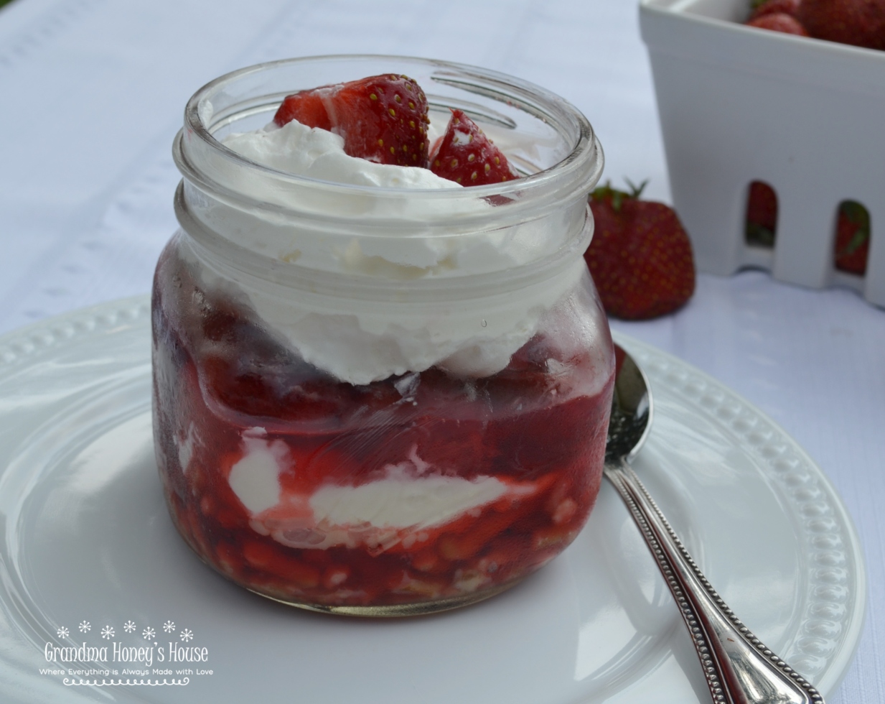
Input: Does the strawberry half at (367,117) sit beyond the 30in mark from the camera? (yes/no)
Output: no
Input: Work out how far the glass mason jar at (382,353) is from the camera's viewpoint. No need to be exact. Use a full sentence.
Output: The distance from the camera to the glass mason jar at (382,353) is 28cm.
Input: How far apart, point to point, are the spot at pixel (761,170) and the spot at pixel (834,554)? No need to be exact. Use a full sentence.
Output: distance from the spot at pixel (761,170) to the spot at pixel (834,554) is roughly 18cm
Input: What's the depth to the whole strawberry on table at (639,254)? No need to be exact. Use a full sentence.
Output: The whole strawberry on table at (639,254) appears at a camera distance of 45cm.
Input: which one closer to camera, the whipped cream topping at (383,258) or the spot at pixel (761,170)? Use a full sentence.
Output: Checking the whipped cream topping at (383,258) against the spot at pixel (761,170), the one with less depth is the whipped cream topping at (383,258).
